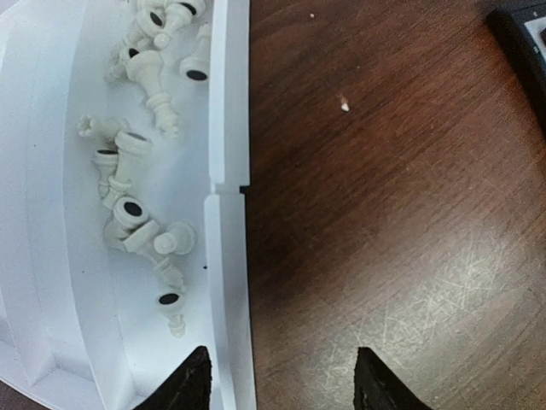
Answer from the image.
how far away is the spot at pixel <242, 118> from the camera in this shot -> 4.7 inches
From the spot at pixel <172, 161>, how far is the spot at pixel <152, 376>? -> 5.1 inches
Compute the depth of the spot at pixel <172, 161> in camera coordinates. -> 5.2 inches
how far is the spot at pixel <414, 148> from the spot at pixel <170, 215> in real life -> 4.8 inches
Where along the depth axis is the spot at pixel <414, 148>, counting from the camera? -> 4.9 inches
How far is it from the spot at pixel <242, 118> over to the spot at pixel <237, 225>? -> 1.8 inches
